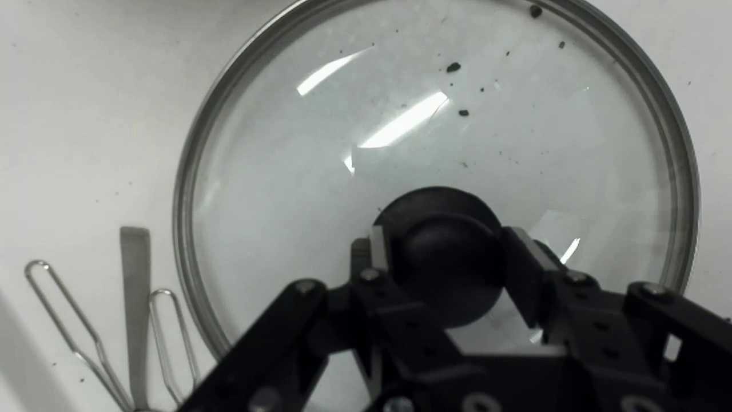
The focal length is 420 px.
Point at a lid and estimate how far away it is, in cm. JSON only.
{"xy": [496, 99], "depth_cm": 21.0}
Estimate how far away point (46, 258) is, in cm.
23.8
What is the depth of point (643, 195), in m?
0.215
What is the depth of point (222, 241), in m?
0.231
